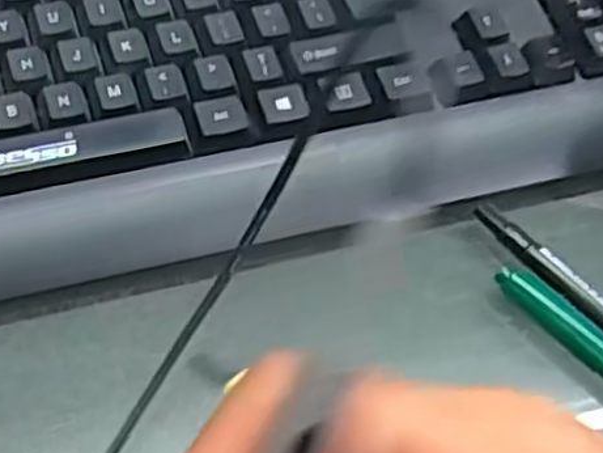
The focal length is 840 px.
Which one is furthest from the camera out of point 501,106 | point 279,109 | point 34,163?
point 501,106

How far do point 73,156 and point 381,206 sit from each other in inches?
4.57

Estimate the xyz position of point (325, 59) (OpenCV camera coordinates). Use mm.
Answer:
(7, -62, 336)

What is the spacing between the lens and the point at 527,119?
1.160 ft

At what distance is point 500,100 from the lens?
0.352m

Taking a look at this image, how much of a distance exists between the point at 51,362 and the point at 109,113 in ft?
0.303

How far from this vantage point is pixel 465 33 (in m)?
0.360

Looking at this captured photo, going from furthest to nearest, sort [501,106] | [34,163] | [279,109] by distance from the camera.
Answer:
[501,106] → [279,109] → [34,163]

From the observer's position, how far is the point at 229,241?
30.4 cm

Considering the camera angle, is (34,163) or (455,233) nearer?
(34,163)

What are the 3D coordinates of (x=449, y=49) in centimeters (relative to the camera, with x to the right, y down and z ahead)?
(5.5, -6.7, 35.3)

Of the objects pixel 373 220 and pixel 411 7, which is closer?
pixel 373 220

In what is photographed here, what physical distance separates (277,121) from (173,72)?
0.141 feet

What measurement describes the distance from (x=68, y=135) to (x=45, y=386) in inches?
3.52

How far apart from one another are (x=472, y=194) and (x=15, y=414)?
19.1 cm

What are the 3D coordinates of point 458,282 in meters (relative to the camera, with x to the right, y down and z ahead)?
(0.056, 0.021, 0.321)

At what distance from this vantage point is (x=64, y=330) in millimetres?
284

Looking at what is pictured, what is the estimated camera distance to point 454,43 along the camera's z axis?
355 millimetres

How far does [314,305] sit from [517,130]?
4.31 inches

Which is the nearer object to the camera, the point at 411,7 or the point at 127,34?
the point at 127,34

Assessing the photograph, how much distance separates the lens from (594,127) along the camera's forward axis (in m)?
0.363

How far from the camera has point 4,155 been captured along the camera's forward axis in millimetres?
283

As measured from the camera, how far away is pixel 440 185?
338 millimetres
